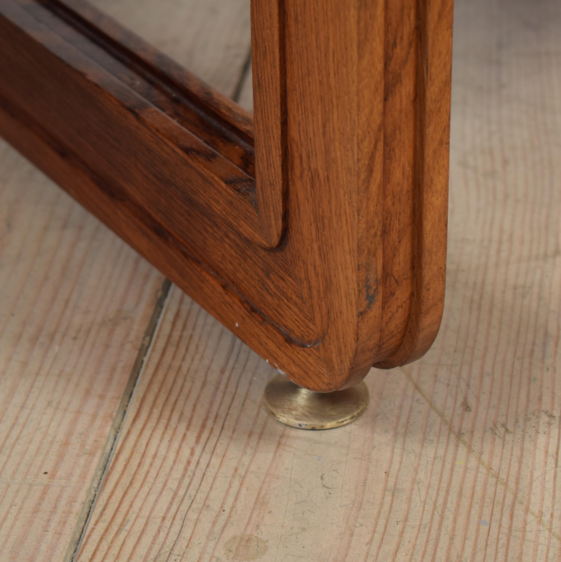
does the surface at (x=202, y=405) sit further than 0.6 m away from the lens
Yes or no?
no
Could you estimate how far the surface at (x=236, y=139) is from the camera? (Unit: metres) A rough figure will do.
Close to 0.36 m.
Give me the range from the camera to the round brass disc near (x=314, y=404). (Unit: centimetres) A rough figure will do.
35 cm.
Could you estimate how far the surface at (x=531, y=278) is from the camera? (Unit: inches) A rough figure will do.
16 in or so.
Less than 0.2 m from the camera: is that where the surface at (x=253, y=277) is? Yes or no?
no
